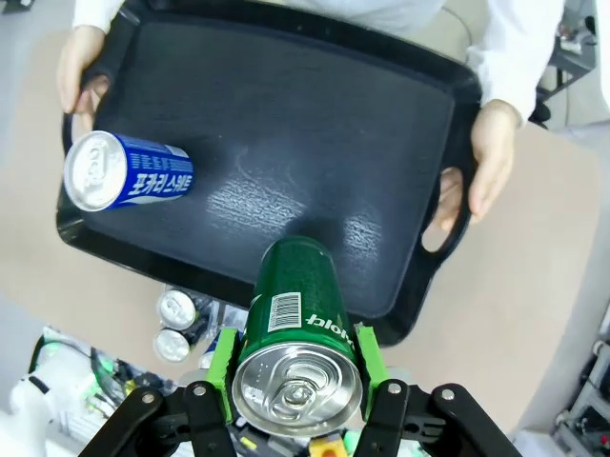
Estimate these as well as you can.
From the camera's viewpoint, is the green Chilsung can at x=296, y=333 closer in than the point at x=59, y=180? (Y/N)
Y

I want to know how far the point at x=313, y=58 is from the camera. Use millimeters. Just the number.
311

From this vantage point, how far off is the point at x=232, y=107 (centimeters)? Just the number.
31.9

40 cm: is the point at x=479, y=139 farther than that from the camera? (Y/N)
N

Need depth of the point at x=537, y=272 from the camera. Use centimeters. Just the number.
50.6

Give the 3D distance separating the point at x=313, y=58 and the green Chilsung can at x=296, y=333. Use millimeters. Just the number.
283

